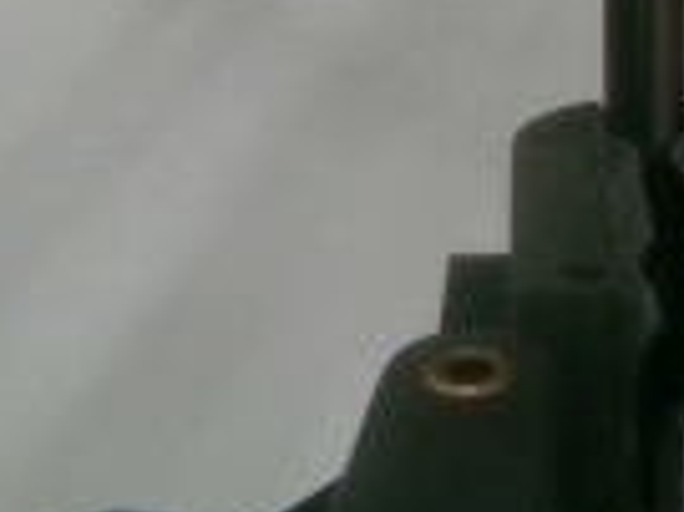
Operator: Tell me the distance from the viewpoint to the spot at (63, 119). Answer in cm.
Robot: 26.3 centimeters.
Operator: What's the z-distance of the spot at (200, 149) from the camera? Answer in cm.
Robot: 25.7 centimeters.
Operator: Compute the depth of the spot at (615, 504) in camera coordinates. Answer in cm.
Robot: 7.7 centimeters.
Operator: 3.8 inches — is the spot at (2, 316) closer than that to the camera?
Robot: No.
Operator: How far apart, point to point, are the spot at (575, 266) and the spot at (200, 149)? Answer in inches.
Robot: 7.4 inches.
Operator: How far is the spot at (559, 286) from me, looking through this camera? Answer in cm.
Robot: 7.6 centimeters.
